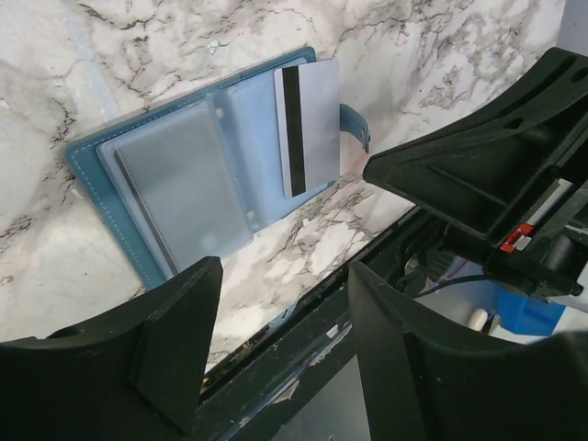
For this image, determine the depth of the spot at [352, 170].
I'd estimate 30.9 centimetres.
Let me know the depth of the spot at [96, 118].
16.8 centimetres or so.
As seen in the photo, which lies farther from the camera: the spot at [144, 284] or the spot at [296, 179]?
Looks like the spot at [296, 179].
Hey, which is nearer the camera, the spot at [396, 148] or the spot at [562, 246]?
I'd say the spot at [396, 148].
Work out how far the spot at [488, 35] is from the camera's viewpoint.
Somewhere near 37.5 centimetres.
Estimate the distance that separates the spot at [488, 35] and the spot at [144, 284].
Around 40.9 centimetres.
